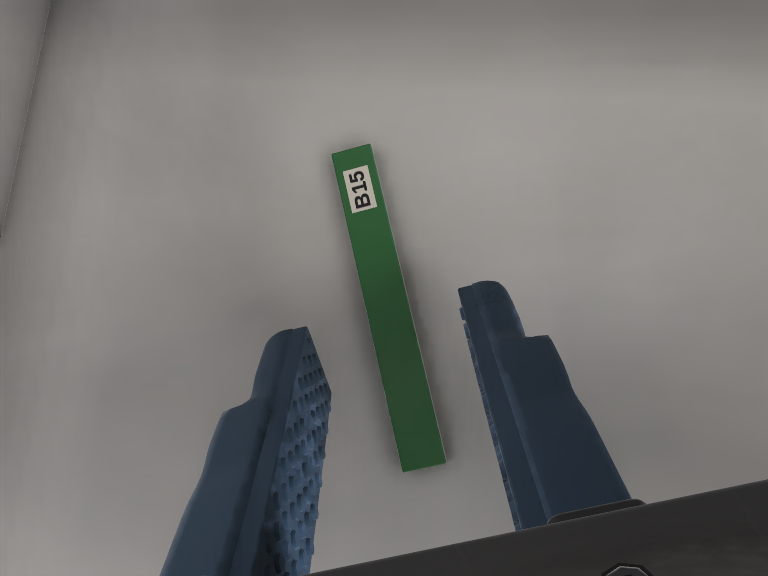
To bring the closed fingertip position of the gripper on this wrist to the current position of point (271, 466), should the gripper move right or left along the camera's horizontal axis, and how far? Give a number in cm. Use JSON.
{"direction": "left", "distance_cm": 2.0}

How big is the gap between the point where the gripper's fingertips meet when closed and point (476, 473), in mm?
58

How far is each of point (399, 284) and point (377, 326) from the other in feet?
0.047

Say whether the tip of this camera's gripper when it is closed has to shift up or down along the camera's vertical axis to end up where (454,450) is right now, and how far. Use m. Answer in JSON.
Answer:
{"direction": "down", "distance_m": 0.034}

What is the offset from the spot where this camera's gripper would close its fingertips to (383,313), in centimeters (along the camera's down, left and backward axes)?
(-0.5, 0.2, -4.0)

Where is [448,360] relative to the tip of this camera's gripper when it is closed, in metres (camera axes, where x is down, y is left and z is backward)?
(0.009, -0.017, -0.039)

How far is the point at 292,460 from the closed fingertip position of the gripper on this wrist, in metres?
0.047

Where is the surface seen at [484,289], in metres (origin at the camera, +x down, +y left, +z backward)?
(0.000, -0.022, -0.140)

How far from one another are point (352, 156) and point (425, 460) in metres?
0.095

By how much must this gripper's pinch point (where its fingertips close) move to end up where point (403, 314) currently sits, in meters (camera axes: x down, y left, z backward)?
(-0.005, -0.004, -0.039)

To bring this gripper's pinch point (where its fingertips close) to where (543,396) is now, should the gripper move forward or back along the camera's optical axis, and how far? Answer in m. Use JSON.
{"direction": "back", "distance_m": 0.051}

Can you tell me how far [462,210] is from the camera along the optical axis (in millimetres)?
198

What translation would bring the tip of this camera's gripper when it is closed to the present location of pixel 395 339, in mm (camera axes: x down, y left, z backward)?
(2, -1, -38)

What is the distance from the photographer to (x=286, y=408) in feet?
0.392

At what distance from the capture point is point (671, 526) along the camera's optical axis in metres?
0.058

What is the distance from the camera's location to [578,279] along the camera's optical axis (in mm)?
189

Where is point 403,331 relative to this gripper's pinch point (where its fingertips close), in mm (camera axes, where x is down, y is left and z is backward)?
(0, -4, -38)

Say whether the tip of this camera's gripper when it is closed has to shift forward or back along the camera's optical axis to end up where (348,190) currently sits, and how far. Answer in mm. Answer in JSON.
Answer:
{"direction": "forward", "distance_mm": 48}

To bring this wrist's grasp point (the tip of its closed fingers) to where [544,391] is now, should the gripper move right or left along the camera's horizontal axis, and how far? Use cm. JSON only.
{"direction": "right", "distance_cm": 2.4}
